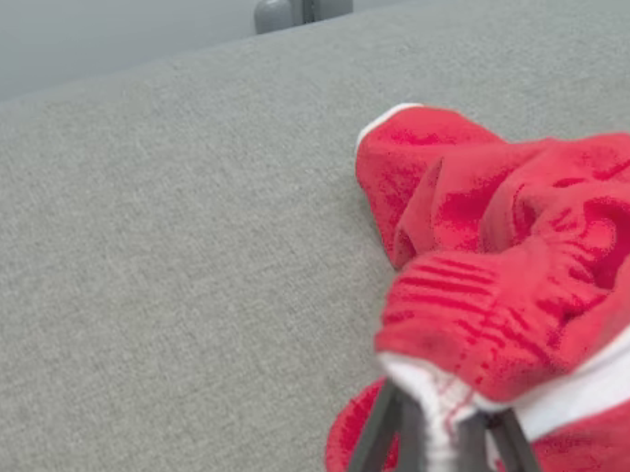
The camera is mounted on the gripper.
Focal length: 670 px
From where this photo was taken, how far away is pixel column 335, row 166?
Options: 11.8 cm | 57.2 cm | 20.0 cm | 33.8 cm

33.8 cm

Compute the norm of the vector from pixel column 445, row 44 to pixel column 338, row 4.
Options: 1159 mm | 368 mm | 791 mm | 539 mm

368 mm

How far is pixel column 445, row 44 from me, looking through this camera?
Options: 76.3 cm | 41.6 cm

41.6 cm

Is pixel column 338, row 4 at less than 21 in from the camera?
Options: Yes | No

No

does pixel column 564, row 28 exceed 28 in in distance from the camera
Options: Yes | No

No

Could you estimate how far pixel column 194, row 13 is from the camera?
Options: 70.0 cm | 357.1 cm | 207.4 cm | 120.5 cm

70.0 cm

